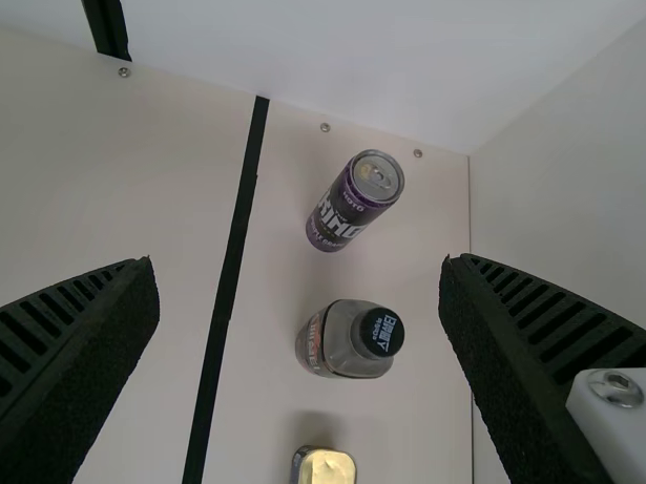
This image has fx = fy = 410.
- What is the distance between the camera and the point at (254, 344)? Give it in centimetres.
- 44.6 centimetres.
- What is the distance between the camera and the point at (514, 290)? Give it in centimetres.
- 9.2 centimetres.
- What is the distance between the camera and the point at (378, 28)? Give it in centimetres.
- 43.0 centimetres.
- What is the distance between the camera and the point at (173, 427)? Give it in centimetres.
- 39.9 centimetres.
- What is the distance between the camera and the point at (597, 155)? Give it in centimetres.
- 40.2 centimetres.
